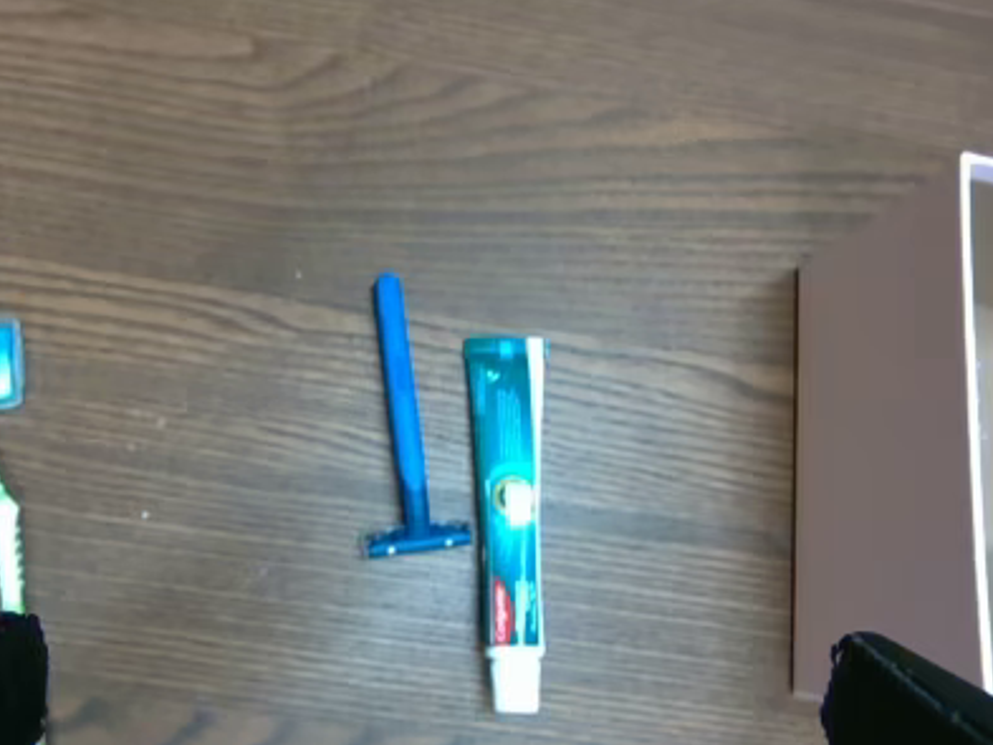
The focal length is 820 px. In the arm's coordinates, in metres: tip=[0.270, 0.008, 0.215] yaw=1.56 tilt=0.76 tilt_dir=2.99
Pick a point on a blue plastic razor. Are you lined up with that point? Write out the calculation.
Blue plastic razor: pixel (420, 534)
Spot straight below the gripper: (349, 631)
Error right in the picture ≈ 0.025 m
Error up in the picture ≈ 0.036 m
Picture right, in the arm's axes = (cos(yaw), sin(yaw)) = (cos(1.56), sin(1.56)) = (0.011, 1.000)
Picture up, in the arm's axes = (-sin(yaw), cos(yaw)) = (-1.000, 0.011)
Move = error right · picture right + error up · picture up = 0.025 · (0.011, 1.000) + 0.036 · (-1.000, 0.011) = (-0.036, 0.025) m
Target = tip + move = (0.270, 0.008) + (-0.036, 0.025) = (0.234, 0.033) m
Length of the move = √((-0.036)² + 0.025²) = 0.044 m
Lined up (within 0.02 m)? 0.044 ≥ 0.02, so no
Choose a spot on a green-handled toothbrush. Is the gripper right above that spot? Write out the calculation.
Green-handled toothbrush: pixel (1, 508)
Spot straight below the gripper: (349, 631)
Error right in the picture ≈ -0.128 m
Error up in the picture ≈ 0.042 m
Picture right, in the arm's axes = (cos(yaw), sin(yaw)) = (cos(1.56), sin(1.56)) = (0.011, 1.000)
Picture up, in the arm's axes = (-sin(yaw), cos(yaw)) = (-1.000, 0.011)
Move = error right · picture right + error up · picture up = -0.128 · (0.011, 1.000) + 0.042 · (-1.000, 0.011) = (-0.043, -0.128) m
Target = tip + move = (0.270, 0.008) + (-0.043, -0.128) = (0.227, -0.120) m
Length of the move = √((-0.043)² + (-0.128)²) = 0.135 m
Lined up (within 0.02 m)? 0.135 ≥ 0.02, so no
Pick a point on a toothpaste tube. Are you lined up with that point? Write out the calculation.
Toothpaste tube: pixel (506, 359)
Spot straight below the gripper: (349, 631)
Error right in the picture ≈ 0.059 m
Error up in the picture ≈ 0.107 m
Picture right, in the arm's axes = (cos(yaw), sin(yaw)) = (cos(1.56), sin(1.56)) = (0.011, 1.000)
Picture up, in the arm's axes = (-sin(yaw), cos(yaw)) = (-1.000, 0.011)
Move = error right · picture right + error up · picture up = 0.059 · (0.011, 1.000) + 0.107 · (-1.000, 0.011) = (-0.106, 0.060) m
Target = tip + move = (0.270, 0.008) + (-0.106, 0.060) = (0.164, 0.068) m
Length of the move = √((-0.106)² + 0.060²) = 0.122 m
Lined up (within 0.02 m)? 0.122 ≥ 0.02, so no
